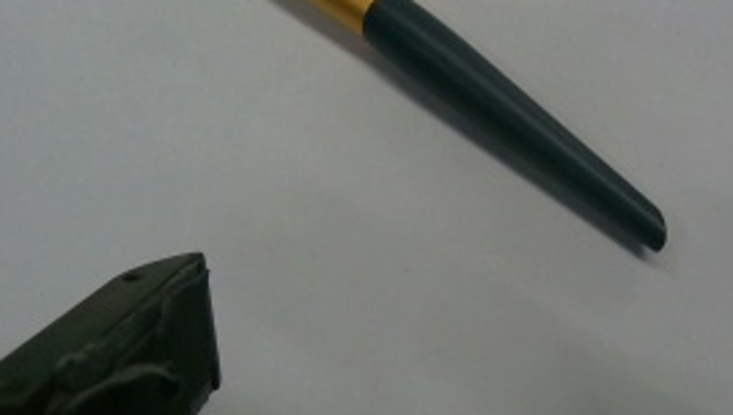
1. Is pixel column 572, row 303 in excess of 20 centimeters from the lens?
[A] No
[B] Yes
[A]
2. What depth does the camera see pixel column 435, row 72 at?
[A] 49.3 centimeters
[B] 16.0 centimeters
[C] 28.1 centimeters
[B]
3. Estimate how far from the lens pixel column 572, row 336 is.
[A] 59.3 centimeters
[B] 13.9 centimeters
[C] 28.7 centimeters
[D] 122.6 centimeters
[B]
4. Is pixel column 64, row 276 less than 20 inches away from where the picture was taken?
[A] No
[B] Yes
[B]
